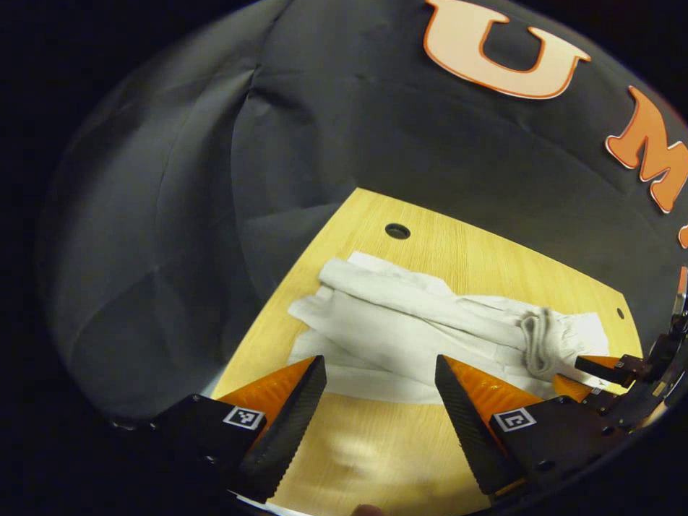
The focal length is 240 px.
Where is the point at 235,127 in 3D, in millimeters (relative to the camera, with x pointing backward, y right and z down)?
(-358, -230, -293)

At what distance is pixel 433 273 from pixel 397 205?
0.681ft

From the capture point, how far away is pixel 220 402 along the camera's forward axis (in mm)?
72

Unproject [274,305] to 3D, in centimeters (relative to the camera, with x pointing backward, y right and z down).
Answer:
(-31.1, -9.9, 7.4)

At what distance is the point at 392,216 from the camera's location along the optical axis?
1.589 ft

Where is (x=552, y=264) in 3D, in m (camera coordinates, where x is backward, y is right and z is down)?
(-0.447, 0.570, 0.015)

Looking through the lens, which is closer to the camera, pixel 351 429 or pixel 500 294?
pixel 351 429

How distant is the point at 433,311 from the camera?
0.925 feet

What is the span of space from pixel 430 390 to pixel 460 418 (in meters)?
0.180

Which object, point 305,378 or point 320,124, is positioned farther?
point 320,124

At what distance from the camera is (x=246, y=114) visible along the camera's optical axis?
33.9cm

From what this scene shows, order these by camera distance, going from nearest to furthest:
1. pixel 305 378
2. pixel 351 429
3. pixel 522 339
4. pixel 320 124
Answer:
pixel 305 378
pixel 351 429
pixel 522 339
pixel 320 124

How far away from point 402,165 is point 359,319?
1.042ft

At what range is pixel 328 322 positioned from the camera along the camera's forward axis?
0.897 ft

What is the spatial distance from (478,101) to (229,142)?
0.457 metres

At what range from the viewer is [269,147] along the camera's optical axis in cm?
39.7

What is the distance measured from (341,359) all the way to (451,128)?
41.5 centimetres

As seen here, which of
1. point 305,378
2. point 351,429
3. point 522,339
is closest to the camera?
point 305,378

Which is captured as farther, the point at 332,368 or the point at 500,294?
the point at 500,294

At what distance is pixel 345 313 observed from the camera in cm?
28.3

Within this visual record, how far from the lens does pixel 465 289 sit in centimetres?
37.3

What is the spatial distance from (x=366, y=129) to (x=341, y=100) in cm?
7.8

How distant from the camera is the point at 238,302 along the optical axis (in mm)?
604
